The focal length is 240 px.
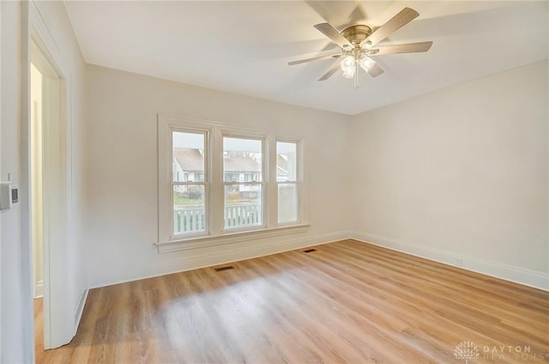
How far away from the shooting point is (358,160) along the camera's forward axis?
5.05 metres

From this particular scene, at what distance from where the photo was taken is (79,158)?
2.34 m

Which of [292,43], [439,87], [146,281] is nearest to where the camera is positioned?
[292,43]

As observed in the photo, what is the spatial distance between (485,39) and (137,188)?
4.15m

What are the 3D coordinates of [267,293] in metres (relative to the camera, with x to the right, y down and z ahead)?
(-0.08, 1.27, 2.74)

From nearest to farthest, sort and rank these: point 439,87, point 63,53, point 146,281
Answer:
1. point 63,53
2. point 146,281
3. point 439,87

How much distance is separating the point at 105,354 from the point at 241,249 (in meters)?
2.21

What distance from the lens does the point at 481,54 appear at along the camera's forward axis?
2639mm

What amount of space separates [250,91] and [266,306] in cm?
296

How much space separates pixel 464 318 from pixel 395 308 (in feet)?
1.88

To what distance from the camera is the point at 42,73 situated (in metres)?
1.80

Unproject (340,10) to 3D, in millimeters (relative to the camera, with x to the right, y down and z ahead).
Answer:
(542, -1395, 1952)

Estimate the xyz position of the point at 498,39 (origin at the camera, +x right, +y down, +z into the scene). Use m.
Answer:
(2.20, -1.40, 2.34)

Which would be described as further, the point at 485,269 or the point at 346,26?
the point at 485,269

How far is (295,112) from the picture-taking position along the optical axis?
4.43 meters

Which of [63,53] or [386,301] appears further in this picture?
[386,301]

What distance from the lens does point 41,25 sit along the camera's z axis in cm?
137

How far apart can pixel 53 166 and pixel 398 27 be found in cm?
286

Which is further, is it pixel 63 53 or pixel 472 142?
pixel 472 142

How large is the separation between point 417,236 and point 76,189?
4.67 metres

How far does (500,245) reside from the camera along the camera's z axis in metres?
3.13

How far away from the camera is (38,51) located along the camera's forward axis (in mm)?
1514

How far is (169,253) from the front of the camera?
10.8 feet
